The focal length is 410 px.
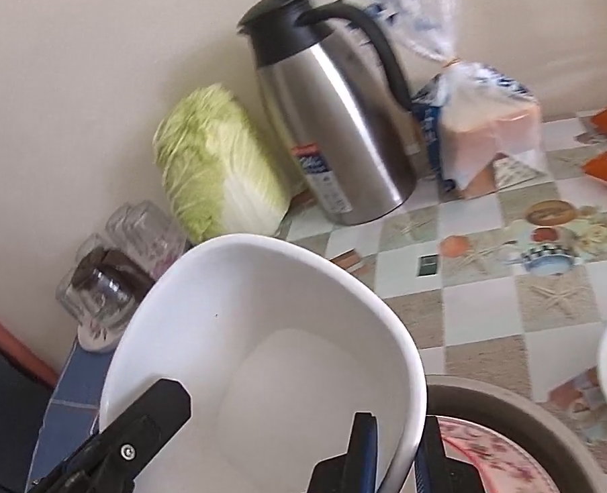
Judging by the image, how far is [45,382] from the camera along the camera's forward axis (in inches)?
54.10

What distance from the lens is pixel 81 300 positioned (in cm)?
58.5

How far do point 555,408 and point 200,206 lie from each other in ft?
1.362

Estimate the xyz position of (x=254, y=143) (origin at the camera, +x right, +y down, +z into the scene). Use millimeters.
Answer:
(-60, -121, 474)

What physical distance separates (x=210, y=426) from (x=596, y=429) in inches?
9.55

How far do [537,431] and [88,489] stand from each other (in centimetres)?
21.4

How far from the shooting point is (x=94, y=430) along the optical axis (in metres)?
0.475

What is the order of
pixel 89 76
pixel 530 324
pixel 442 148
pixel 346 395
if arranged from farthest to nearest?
pixel 89 76 → pixel 442 148 → pixel 530 324 → pixel 346 395

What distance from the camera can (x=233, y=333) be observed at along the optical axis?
16.2 cm

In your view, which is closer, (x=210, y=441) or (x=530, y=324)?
(x=210, y=441)

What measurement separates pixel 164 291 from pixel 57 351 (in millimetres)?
1487

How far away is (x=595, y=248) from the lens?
0.981 feet

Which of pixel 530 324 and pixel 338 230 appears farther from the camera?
pixel 338 230

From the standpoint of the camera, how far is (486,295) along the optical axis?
326 millimetres

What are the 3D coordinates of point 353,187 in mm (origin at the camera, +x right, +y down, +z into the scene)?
(54, -66, 454)

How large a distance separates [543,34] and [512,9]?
0.051 meters

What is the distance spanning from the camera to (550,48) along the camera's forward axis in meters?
0.409

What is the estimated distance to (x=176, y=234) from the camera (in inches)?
26.69

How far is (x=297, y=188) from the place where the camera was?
1.945 ft

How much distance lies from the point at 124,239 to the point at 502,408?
0.610 m

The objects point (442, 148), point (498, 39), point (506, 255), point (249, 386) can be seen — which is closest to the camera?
point (249, 386)

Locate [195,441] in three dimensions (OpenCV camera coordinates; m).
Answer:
(-0.047, 0.076, 0.151)

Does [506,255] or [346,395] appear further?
[506,255]
